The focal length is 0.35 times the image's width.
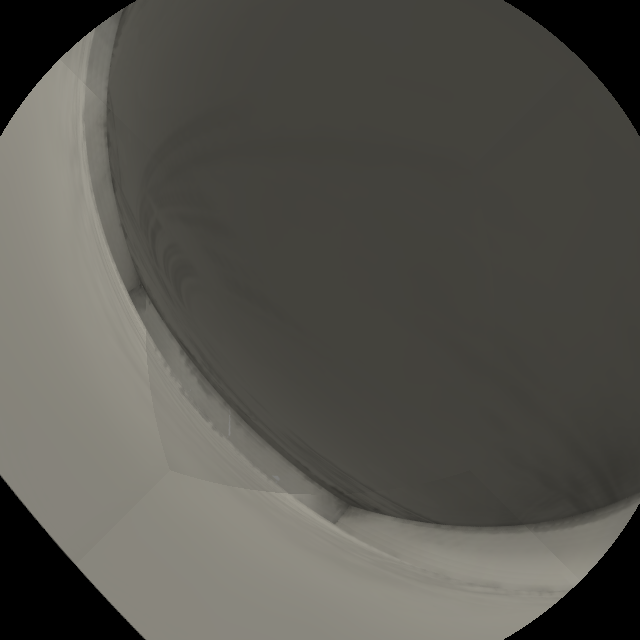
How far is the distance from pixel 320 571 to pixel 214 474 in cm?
5.1

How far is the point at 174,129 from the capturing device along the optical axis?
20.5 cm

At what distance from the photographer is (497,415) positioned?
148 millimetres

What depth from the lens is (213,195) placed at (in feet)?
0.769

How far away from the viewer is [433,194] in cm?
10.6

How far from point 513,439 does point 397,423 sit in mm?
148

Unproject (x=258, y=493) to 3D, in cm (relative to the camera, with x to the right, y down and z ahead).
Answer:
(-4.0, 11.4, 11.1)

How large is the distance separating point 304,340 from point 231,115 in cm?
27.9

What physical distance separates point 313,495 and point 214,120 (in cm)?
155.4

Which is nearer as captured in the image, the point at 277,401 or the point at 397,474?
the point at 397,474

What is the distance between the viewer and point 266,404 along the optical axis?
1.942 feet

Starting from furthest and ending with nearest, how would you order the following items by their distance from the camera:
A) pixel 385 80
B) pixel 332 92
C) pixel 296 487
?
pixel 296 487, pixel 332 92, pixel 385 80

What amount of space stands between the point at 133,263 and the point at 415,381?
7.156 feet

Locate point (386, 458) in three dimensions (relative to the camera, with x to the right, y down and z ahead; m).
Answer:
(0.118, 0.246, 0.329)

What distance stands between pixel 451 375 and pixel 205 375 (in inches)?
54.67

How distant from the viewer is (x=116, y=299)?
0.149 meters

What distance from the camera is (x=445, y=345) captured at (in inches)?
6.13

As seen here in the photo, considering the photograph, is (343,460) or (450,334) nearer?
(450,334)

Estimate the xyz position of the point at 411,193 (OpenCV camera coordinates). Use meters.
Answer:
(0.057, -0.078, 0.114)

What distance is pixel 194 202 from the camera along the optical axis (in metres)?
0.272

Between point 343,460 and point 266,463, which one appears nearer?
point 343,460

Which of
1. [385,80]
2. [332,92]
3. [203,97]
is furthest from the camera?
[203,97]

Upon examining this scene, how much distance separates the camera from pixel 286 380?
1.275 feet
